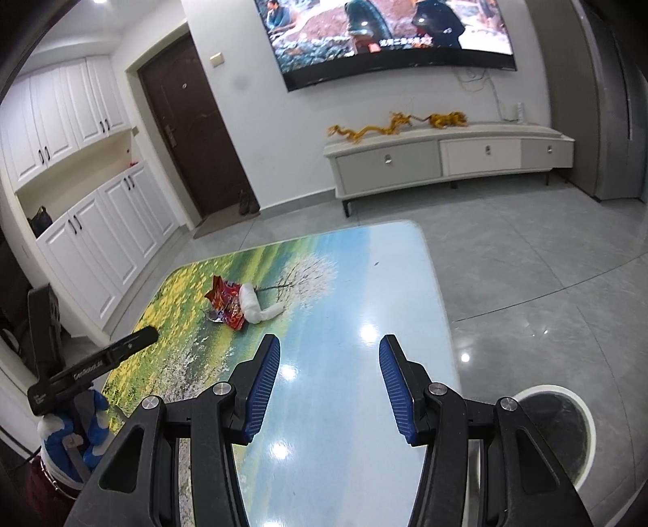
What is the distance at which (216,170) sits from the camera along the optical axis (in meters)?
2.145

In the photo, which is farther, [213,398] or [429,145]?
[429,145]

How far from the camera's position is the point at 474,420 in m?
0.063

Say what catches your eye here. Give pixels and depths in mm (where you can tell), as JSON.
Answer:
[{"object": "bag", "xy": [227, 302], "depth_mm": 331}, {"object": "round white bin", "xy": [567, 430]}, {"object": "dark door", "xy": [195, 134], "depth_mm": 1885}, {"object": "white wad", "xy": [255, 304], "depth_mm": 318}, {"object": "table", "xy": [365, 284], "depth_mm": 325}]

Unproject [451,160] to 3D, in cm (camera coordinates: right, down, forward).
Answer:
(69.6, -66.0, 119.6)

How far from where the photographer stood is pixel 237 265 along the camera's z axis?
18.16 inches

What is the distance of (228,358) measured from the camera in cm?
29.4

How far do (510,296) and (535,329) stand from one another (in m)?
0.169

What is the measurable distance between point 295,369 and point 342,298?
10.9cm

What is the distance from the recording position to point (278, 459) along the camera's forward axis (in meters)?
0.183

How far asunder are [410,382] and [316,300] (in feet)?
0.833

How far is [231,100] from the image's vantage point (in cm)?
123.6

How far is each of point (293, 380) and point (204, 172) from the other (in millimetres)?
2549

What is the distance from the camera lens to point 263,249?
477mm

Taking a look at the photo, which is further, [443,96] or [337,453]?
[443,96]

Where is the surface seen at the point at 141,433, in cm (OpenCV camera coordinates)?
(-6.0, 5.0, 5.0)

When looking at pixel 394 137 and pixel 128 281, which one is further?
pixel 128 281

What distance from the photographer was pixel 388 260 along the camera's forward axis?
34.7cm
